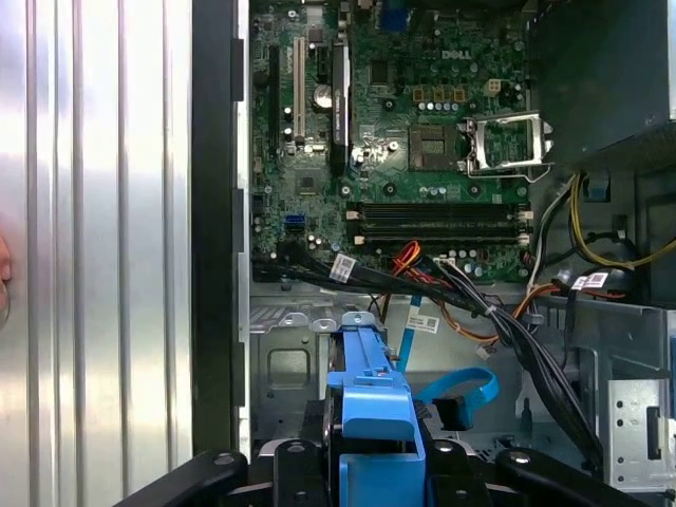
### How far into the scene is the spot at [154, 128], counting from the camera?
37.5cm

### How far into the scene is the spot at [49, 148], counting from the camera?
36.9cm

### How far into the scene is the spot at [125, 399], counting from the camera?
36.9cm

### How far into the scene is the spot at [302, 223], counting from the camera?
35.6cm

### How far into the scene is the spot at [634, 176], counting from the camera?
38.5cm

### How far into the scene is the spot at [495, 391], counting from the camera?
20.3cm

